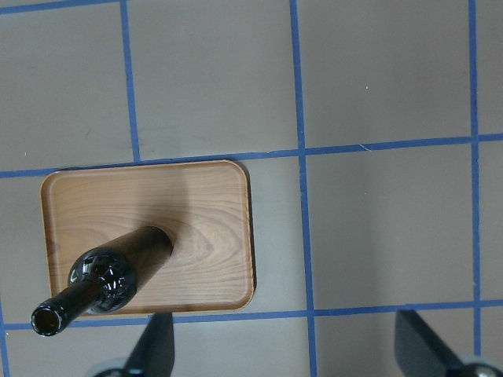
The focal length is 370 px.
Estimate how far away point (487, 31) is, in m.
0.498
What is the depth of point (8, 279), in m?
0.563
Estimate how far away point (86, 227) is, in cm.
54.8
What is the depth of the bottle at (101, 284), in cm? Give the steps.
Real span ≈ 6.7 cm
Edge pixels: (87, 252), (113, 310)
Span in pixels = √((113 − 87)² + (310 − 252)²) = 64 px
Depth = focal length × real span ÷ span in pixels = 370 × 6.7 ÷ 64 = 38.7 cm
